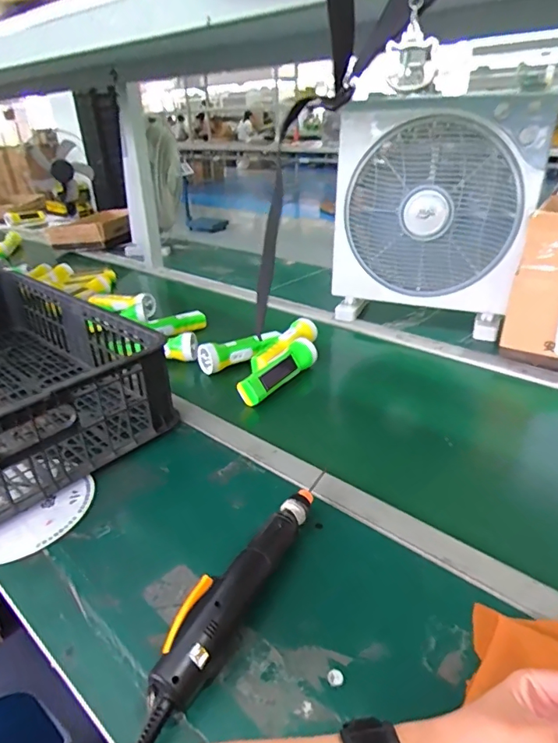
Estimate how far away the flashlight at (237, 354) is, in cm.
88.9
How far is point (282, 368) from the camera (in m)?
0.789
